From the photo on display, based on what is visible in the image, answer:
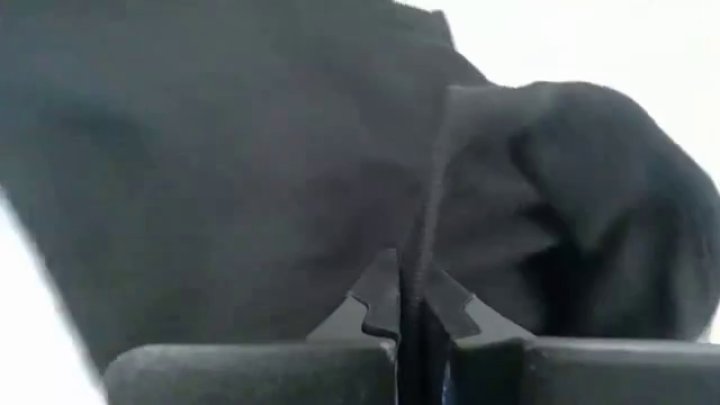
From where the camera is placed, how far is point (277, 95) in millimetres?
184

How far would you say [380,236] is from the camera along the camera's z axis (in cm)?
17.3

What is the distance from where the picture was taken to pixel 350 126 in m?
0.185

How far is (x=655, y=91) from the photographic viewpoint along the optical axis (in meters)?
0.257

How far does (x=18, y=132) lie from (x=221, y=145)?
82 mm

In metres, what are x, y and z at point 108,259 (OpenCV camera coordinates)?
(-0.107, 0.023, 0.152)

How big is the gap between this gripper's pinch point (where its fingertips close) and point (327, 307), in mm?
65

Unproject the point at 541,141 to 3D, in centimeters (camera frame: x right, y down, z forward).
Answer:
(8.1, -2.8, 16.4)

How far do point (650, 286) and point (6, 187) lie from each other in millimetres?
272

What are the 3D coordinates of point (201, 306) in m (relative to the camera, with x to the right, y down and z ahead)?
(-0.068, 0.043, 0.153)

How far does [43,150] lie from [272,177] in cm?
9.7

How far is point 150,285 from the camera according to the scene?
6.00 inches

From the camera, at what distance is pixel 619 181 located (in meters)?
0.160

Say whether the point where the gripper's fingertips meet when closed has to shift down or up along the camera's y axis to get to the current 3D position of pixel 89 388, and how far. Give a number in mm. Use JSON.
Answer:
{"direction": "down", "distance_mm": 60}

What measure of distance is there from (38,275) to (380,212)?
5.89 inches

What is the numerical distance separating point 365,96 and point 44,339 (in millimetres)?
180

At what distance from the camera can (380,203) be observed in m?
0.176

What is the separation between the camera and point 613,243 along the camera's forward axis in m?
0.156

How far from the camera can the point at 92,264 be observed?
15.1 cm

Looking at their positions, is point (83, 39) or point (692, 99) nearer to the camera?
point (83, 39)

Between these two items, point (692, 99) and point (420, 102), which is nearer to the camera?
point (420, 102)

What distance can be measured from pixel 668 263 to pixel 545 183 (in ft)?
0.194

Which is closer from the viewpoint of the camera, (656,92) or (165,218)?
(165,218)

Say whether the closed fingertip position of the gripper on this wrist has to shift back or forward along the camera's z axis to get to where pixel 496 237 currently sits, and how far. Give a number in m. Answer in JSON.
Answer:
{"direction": "forward", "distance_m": 0.052}

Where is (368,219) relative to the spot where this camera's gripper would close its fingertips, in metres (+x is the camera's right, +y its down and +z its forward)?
(-0.007, -0.011, 0.066)
